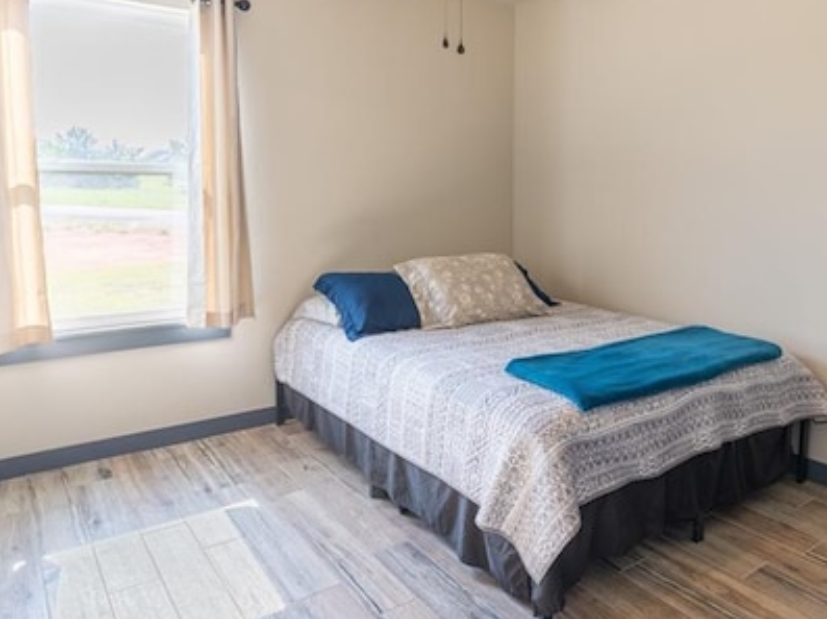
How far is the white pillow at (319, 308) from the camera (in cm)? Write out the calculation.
Endpoints: (291, 314), (340, 323)
Physical size ≈ 26.4 cm
Size in the image = √((340 − 291)² + (323 − 314)²) = 50 px
Focal length ≈ 650 px
Depth = focal length × physical size / size in the image = 650 × 26.4 / 50 = 343.2 cm
